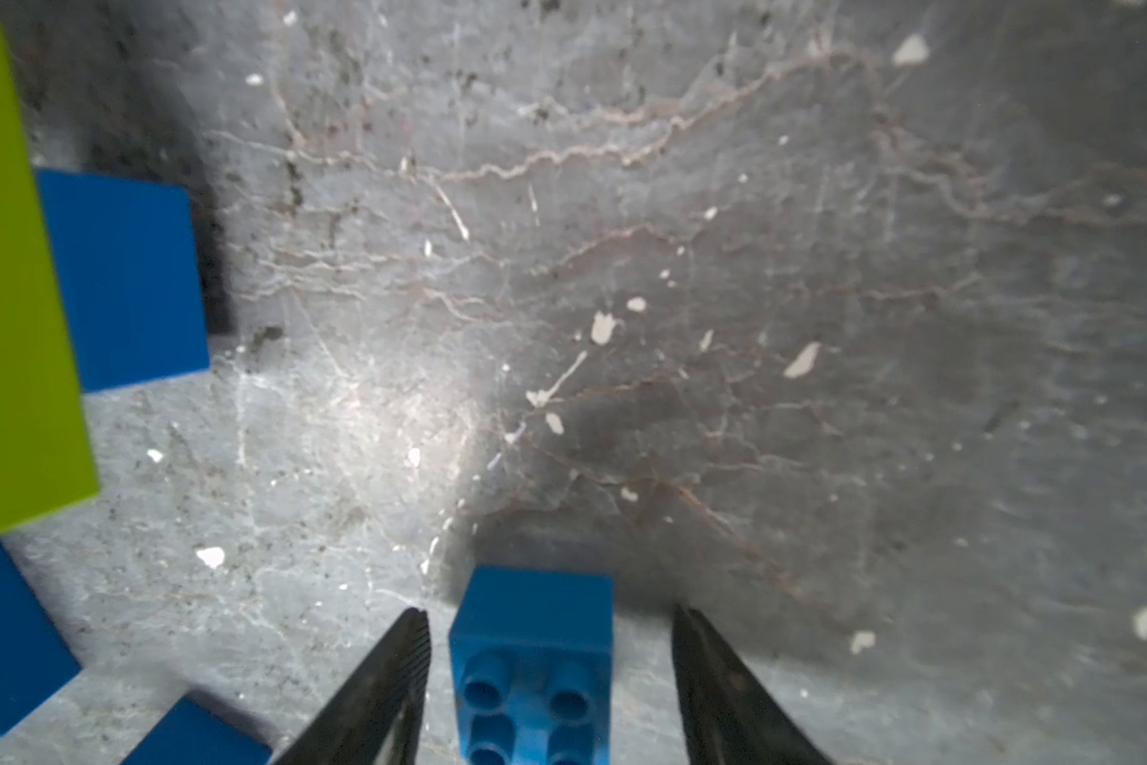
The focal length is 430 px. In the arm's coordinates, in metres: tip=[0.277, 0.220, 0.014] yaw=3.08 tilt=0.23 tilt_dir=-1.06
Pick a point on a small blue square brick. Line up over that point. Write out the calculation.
Small blue square brick: at (529, 661)
Going straight down, the gripper lands at: (560, 628)
Offset right in the picture: about -0.004 m
Offset up in the picture: about 0.004 m
Picture right, in the arm's axes = (cos(yaw), sin(yaw)) = (cos(3.08), sin(3.08)) = (-0.998, 0.062)
Picture up, in the arm's axes = (-sin(yaw), cos(yaw)) = (-0.062, -0.998)
Move = offset right * picture right + offset up * picture up = -0.004 * (-0.998, 0.062) + 0.004 * (-0.062, -0.998) = (0.004, -0.004) m
Goal = tip + move = (0.277, 0.220) + (0.004, -0.004) = (0.281, 0.216) m
Length of the move = sqrt(0.004^2 + (-0.004)^2) = 0.006 m
Already lined up (within 0.02 m)? 0.006 < 0.02, so yes
